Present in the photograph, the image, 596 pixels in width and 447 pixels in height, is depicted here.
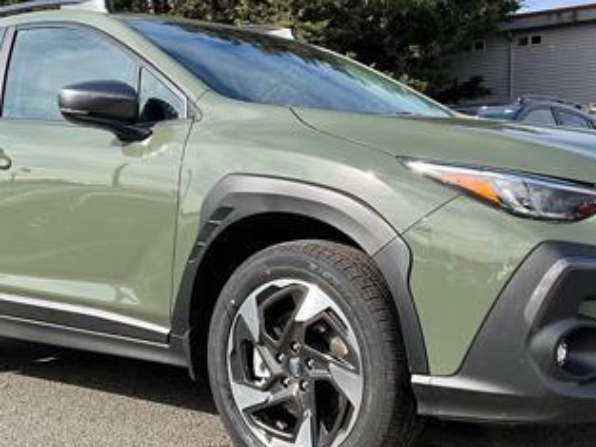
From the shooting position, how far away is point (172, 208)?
331 centimetres

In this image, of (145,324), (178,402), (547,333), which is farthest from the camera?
(178,402)

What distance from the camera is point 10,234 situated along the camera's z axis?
3.84m

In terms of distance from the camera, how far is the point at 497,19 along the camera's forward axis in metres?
23.7

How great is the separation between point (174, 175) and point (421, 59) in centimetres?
2037

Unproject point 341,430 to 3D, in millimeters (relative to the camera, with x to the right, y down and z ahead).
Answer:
(134, 634, 2985)

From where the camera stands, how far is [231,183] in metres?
3.16

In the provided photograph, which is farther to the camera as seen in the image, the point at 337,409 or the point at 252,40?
the point at 252,40

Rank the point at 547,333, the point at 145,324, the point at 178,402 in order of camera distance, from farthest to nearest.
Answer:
the point at 178,402 → the point at 145,324 → the point at 547,333

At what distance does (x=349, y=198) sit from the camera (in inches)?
115

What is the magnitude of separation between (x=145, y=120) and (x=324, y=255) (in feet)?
3.11

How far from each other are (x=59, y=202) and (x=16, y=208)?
0.27 meters

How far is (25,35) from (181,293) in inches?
62.8

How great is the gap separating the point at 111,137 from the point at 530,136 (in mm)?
1504

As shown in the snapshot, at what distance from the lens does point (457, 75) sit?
26594 mm

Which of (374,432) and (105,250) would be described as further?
(105,250)

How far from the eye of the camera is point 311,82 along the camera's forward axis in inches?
152

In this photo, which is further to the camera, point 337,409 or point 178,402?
point 178,402

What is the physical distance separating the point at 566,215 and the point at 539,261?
0.17 metres

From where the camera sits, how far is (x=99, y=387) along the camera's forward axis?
443cm

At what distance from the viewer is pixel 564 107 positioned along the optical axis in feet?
35.9

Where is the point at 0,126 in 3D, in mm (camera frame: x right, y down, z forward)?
(-1228, -403, 3987)

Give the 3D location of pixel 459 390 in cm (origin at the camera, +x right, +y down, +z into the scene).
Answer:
(46, 47, 274)
